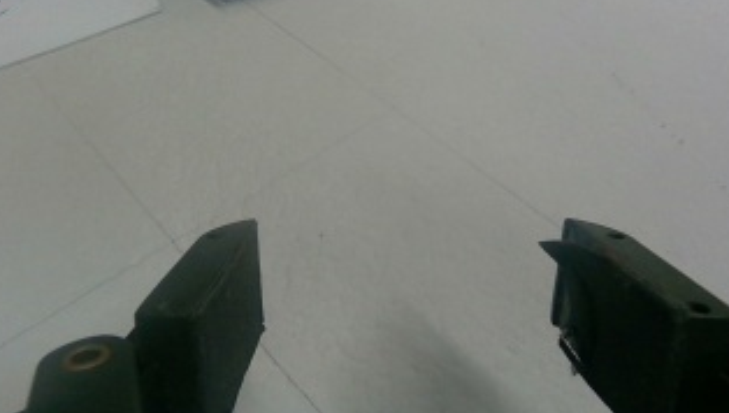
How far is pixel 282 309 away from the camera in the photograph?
0.14m

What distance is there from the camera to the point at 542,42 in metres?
0.23

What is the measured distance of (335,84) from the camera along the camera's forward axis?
0.646ft

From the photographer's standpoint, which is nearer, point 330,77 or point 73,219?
point 73,219

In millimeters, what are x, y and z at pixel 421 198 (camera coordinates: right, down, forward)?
(18, -3, 165)

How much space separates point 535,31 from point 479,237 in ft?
0.40

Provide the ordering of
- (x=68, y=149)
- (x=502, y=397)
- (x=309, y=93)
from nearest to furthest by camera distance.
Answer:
(x=502, y=397)
(x=68, y=149)
(x=309, y=93)

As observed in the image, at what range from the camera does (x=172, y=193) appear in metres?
0.16

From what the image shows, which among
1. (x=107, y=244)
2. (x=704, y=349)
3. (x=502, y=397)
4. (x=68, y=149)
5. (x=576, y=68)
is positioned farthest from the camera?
(x=576, y=68)

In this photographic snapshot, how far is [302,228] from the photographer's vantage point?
0.506 ft

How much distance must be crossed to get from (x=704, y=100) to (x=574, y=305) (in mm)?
167

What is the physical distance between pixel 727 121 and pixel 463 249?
13.3 centimetres

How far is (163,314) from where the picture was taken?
66 millimetres

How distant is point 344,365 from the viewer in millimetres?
128

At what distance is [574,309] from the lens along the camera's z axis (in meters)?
0.09

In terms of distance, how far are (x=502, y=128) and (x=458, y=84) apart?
28mm

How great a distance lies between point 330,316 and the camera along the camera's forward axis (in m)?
0.14

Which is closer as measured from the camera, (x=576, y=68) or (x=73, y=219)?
(x=73, y=219)

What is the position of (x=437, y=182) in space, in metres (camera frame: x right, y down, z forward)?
(0.024, -0.008, 0.170)

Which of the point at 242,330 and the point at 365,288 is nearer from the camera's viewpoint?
the point at 242,330

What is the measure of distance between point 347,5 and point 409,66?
4.9 cm

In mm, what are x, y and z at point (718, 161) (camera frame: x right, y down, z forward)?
(131, -17, 187)

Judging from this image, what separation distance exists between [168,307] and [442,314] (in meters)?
0.09
